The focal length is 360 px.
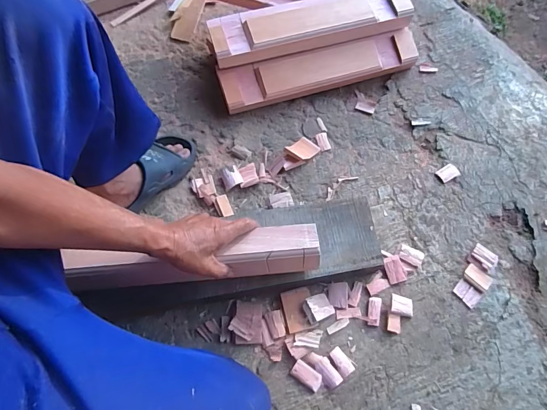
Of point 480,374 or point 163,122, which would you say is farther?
point 163,122

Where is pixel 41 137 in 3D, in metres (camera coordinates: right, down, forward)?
(-0.267, -0.078, 0.442)

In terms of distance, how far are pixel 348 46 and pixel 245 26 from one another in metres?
0.255

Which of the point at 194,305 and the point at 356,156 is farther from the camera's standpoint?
the point at 356,156

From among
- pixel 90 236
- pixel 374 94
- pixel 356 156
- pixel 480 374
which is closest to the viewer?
pixel 90 236

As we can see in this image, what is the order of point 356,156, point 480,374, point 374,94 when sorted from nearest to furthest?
point 480,374 → point 356,156 → point 374,94

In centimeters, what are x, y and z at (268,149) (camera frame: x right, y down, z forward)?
(-0.9, -13.1, 86.1)

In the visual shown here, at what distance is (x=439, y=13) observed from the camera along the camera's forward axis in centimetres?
102.4

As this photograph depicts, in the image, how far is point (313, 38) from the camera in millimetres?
854

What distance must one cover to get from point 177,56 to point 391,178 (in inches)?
25.45

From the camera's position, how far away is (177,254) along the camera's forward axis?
515 millimetres

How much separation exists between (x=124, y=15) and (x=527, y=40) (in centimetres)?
124.0

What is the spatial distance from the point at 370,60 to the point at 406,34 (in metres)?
0.131

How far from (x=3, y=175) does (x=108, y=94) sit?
22.2 cm

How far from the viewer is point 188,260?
529 millimetres

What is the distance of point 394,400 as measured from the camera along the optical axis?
63.1cm

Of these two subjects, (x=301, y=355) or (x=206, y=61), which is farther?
(x=206, y=61)

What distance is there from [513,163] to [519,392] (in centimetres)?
49.3

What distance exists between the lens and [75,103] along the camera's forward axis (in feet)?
1.510

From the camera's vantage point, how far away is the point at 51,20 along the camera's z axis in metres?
0.401

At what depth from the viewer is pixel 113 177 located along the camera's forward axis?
68.8cm

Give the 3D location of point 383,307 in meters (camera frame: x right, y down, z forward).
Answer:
(0.218, 0.202, 0.699)

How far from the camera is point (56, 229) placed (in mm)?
404
